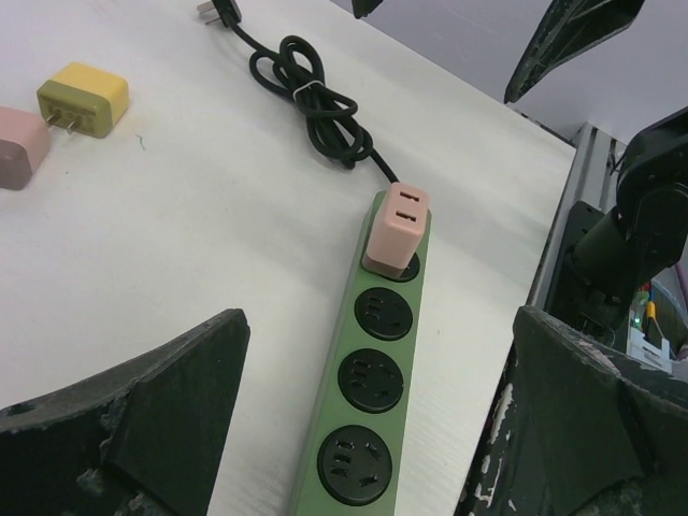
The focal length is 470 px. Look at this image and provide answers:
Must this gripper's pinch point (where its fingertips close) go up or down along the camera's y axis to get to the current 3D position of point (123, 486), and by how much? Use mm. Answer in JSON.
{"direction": "down", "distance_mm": 20}

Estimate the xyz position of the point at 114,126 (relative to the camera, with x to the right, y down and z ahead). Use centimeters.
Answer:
(-16.7, -9.6, 35.5)

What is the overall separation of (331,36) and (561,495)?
0.54 meters

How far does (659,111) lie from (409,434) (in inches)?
22.18

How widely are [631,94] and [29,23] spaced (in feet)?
2.13

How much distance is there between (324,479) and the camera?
211mm

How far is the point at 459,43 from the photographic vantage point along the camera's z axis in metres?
0.63

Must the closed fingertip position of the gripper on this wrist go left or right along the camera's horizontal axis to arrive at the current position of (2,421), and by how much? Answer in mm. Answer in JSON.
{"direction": "left", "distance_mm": 60}

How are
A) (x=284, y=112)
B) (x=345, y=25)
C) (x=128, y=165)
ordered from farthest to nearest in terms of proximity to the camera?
(x=345, y=25), (x=284, y=112), (x=128, y=165)

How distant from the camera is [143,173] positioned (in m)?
0.34

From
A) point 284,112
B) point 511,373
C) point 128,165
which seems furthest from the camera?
point 284,112

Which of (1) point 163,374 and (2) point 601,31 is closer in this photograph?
(1) point 163,374

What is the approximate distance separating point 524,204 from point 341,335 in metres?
0.27

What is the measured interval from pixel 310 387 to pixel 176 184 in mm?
173

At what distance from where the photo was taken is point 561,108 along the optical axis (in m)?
0.61

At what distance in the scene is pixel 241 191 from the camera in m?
0.35

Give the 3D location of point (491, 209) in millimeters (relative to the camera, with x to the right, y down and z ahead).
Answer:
(138, -46, 424)

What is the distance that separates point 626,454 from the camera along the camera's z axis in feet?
0.25

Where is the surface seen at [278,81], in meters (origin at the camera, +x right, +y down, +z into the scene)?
(-0.060, -0.166, 0.444)

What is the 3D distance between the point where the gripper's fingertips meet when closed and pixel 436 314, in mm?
190

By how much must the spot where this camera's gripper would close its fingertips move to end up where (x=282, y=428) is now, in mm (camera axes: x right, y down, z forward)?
(-44, 72, 103)

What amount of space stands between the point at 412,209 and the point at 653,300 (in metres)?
0.29

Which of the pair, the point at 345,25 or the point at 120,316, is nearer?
the point at 120,316

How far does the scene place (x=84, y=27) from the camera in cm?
41.8

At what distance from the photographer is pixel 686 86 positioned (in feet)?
1.77

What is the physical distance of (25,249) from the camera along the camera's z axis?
0.906ft

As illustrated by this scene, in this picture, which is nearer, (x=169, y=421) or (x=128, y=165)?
(x=169, y=421)
